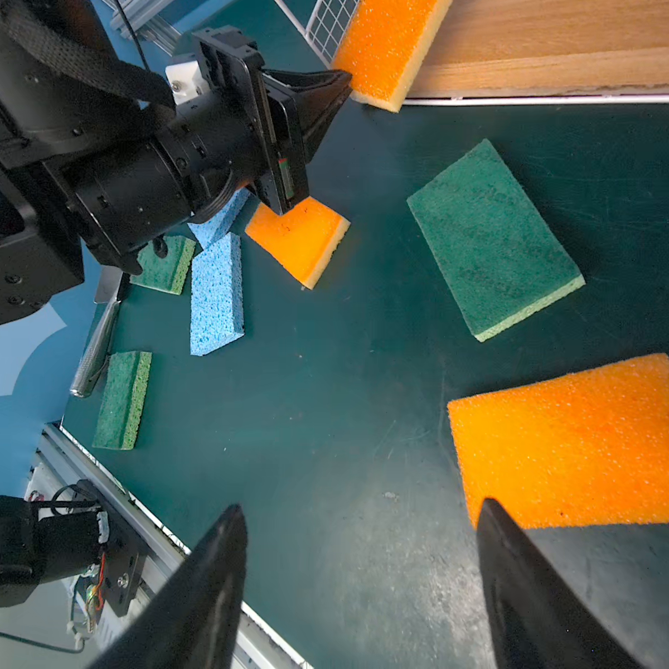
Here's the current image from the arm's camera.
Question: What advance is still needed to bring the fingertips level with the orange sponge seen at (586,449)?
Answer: Something like 8.2 centimetres.

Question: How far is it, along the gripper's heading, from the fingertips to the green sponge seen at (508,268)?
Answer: Close to 16.3 centimetres.

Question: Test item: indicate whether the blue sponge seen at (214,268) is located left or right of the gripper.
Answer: left

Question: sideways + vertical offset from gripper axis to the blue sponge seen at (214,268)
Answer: To center the blue sponge seen at (214,268) on the tool axis, the gripper moves 16.5 centimetres to the left and 6.5 centimetres down.

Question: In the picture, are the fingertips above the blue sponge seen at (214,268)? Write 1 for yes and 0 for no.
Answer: 0.

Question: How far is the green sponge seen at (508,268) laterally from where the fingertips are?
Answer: Just about 9.8 centimetres to the right.

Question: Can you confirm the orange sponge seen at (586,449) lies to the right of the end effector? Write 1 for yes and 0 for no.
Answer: 1

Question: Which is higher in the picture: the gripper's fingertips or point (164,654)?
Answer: The gripper's fingertips are higher in the picture.

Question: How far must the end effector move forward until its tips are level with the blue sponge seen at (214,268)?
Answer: 35.7 centimetres ahead.

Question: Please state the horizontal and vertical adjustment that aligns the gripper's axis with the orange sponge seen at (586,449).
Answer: It's 12.0 centimetres to the right and 5.7 centimetres down.

